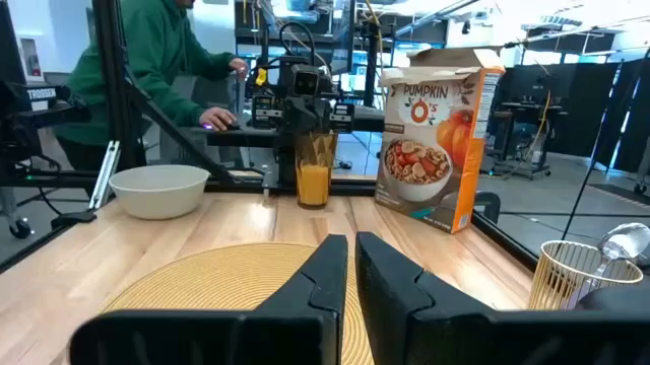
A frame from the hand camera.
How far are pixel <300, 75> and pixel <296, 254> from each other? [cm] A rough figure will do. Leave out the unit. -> 31
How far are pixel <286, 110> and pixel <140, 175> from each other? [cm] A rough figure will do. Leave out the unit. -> 34
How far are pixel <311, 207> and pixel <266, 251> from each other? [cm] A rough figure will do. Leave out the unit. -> 21
